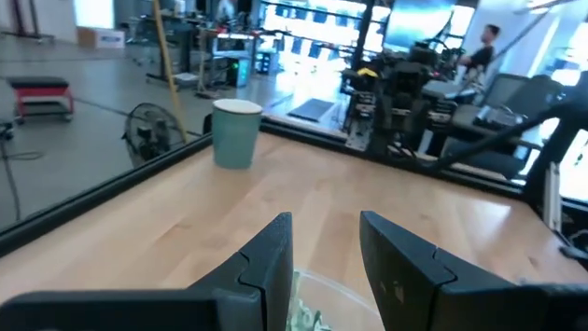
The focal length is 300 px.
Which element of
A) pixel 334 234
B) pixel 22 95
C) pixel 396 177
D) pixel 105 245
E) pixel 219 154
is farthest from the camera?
pixel 22 95

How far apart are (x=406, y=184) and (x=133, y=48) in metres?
6.131

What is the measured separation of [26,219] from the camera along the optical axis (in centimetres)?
33.6

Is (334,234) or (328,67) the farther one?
(328,67)

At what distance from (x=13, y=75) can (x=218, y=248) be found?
463.1 cm

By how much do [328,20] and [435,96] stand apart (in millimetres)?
4216

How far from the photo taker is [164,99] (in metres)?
3.875

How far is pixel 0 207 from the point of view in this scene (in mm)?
1591

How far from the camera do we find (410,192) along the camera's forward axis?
0.622 metres

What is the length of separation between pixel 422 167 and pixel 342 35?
406.9 cm

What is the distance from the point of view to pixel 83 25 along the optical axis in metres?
5.143

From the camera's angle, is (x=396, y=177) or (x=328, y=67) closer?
(x=396, y=177)

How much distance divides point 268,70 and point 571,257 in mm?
4685

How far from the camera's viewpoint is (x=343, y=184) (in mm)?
605

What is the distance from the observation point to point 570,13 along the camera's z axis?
3.366 m

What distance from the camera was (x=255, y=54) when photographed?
472.6 centimetres

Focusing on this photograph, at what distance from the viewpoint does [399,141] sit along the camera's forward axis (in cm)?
77.7

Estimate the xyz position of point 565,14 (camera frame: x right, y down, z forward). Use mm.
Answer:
(3065, -1709, 3378)

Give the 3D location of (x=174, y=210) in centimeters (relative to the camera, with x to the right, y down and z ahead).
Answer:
(-17.2, 6.4, 43.2)

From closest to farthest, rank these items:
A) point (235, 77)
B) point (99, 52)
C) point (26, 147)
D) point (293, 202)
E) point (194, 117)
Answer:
point (293, 202) → point (26, 147) → point (194, 117) → point (235, 77) → point (99, 52)

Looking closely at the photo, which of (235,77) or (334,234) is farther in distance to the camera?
(235,77)

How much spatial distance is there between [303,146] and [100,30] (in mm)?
6097

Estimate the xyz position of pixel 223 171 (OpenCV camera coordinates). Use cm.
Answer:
(-13.2, 1.1, 56.7)
